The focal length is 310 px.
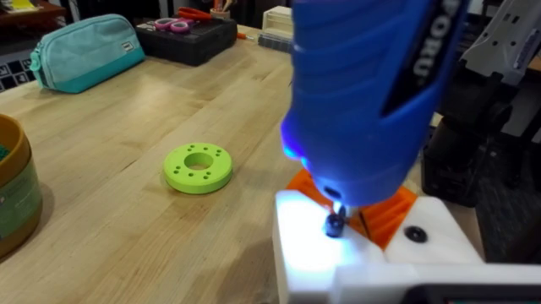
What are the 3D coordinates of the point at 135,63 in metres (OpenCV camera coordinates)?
(-0.297, -0.205, 0.690)

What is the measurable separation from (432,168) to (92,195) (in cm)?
47.3

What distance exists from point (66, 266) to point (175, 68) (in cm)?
50.0

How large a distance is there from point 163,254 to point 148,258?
0.048ft

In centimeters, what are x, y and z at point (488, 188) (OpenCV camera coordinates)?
(124.3, 19.0, 173.7)

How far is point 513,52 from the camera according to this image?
1.239 feet

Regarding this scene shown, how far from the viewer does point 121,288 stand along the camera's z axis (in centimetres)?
28.1

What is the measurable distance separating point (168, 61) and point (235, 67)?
15.6 cm

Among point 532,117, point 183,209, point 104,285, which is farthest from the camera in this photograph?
point 532,117

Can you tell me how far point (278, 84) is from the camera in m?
0.689

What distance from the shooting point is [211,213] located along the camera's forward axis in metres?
0.365

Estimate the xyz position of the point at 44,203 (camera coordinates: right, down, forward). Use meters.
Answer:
(-0.253, 0.055, 0.347)

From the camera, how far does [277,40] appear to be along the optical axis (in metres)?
0.859

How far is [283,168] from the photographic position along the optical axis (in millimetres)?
448

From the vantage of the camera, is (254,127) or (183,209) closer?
(183,209)

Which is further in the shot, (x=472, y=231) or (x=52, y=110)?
(x=52, y=110)

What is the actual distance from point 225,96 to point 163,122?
0.146 m

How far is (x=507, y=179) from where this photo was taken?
178.7 cm

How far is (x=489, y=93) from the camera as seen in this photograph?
0.404m

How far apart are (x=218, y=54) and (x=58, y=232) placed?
0.594m

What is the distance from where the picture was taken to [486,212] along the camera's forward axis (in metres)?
1.585

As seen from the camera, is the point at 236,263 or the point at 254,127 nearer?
the point at 236,263

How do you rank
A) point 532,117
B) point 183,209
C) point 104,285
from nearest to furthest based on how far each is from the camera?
point 104,285
point 183,209
point 532,117
